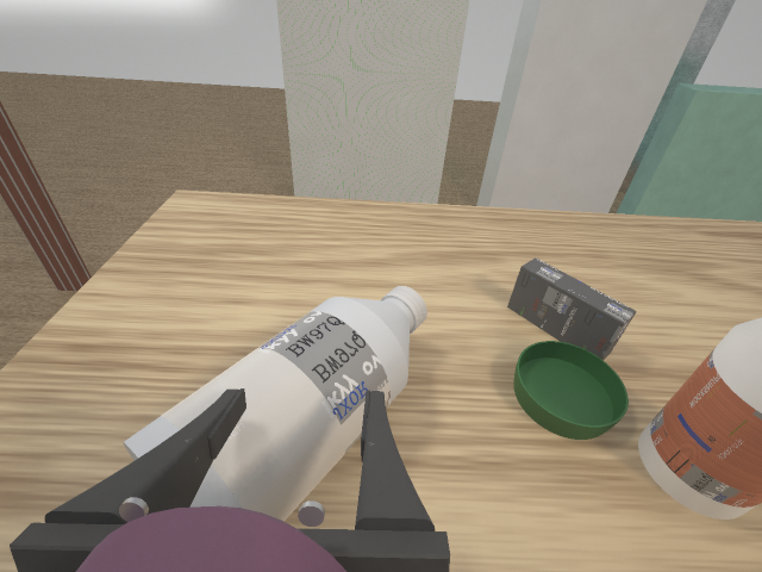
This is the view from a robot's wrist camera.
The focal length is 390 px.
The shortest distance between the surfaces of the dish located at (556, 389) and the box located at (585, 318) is 1.1 centimeters.
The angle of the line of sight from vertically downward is 51°.
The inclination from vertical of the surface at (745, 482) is 0°.
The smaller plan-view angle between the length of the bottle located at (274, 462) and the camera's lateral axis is 52°.
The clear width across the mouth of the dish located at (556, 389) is 6.3 centimeters.
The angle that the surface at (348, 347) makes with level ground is 23°.
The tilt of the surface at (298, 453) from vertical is 33°.
